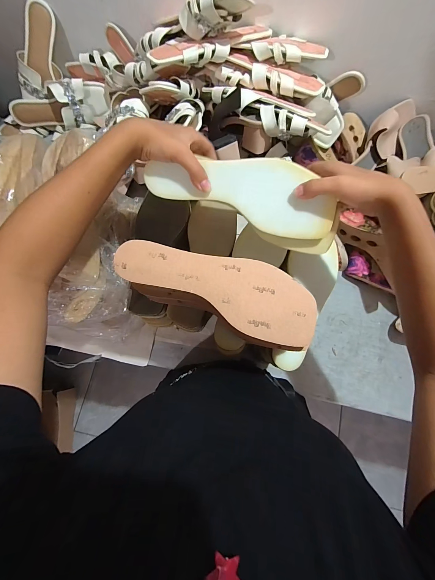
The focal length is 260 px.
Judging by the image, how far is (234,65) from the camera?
0.516m

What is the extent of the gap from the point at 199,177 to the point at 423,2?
547mm

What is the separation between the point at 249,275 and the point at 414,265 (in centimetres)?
17.4

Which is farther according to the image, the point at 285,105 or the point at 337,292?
the point at 337,292

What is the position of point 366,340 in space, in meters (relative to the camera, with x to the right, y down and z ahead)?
(0.335, 0.114, 0.585)

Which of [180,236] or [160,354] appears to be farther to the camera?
[160,354]

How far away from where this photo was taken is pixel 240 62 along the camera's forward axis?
0.500 m

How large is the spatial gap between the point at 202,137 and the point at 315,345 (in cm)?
46.5

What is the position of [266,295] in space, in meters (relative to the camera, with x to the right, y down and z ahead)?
(0.056, 0.006, 0.299)

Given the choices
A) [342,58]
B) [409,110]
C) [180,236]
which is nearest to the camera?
[180,236]

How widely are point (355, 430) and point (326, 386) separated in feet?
2.935

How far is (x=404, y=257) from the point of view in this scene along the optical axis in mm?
282

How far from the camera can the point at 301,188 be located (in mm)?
299

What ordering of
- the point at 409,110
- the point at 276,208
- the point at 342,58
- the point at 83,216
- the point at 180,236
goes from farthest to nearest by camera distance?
the point at 409,110 > the point at 342,58 > the point at 180,236 > the point at 276,208 > the point at 83,216

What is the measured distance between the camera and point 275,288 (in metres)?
0.301

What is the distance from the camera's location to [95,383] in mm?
1270

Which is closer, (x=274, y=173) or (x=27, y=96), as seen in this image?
(x=274, y=173)

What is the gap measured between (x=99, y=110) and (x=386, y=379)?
935 mm

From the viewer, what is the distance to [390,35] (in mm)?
501

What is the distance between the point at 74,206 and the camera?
0.277 metres

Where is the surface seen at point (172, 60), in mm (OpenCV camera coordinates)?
(-85, -428, 486)

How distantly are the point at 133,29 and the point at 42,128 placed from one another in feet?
1.109

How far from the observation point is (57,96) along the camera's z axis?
605 mm
